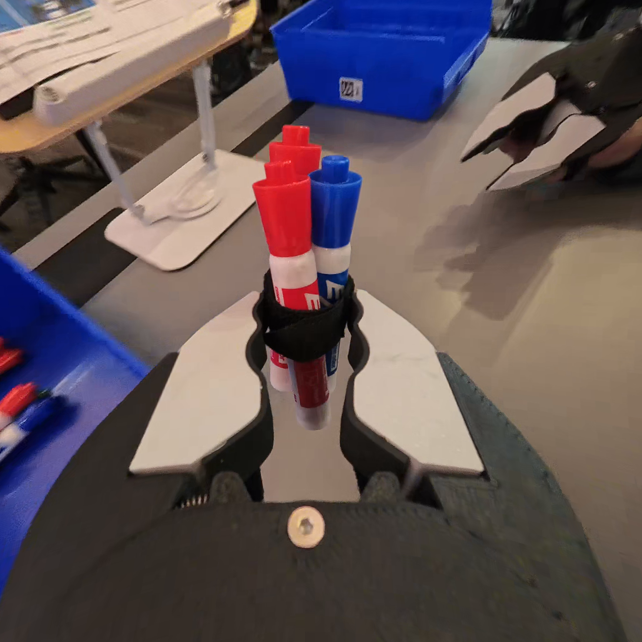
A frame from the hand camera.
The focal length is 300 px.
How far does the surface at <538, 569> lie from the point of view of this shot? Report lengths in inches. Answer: Roughly 2.0 inches.
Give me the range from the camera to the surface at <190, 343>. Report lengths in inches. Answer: Roughly 3.7 inches.
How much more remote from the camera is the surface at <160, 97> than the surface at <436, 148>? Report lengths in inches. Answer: Roughly 76.2 inches.
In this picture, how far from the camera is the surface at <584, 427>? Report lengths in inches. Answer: Roughly 9.3 inches.
